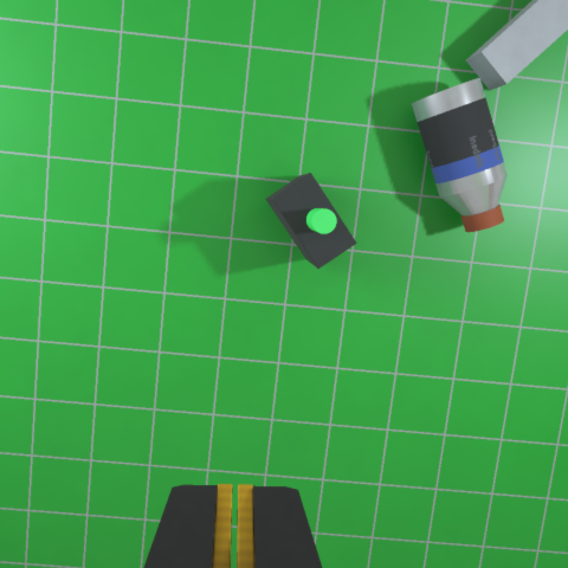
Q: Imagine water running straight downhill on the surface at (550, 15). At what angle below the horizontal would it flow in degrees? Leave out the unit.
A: 0
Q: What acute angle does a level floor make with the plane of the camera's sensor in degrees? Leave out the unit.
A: 10
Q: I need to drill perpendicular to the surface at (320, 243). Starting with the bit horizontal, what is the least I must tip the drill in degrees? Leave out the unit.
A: 90
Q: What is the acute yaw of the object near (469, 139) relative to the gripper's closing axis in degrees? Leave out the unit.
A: 69
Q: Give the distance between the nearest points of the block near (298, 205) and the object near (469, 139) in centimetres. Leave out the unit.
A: 8.3
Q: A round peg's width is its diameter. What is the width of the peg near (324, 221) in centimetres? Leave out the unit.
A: 1.7
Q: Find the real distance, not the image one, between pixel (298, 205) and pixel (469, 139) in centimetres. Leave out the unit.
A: 13.8
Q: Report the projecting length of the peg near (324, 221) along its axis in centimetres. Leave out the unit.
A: 2.7
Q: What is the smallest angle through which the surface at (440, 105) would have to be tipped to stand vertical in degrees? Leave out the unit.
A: 55
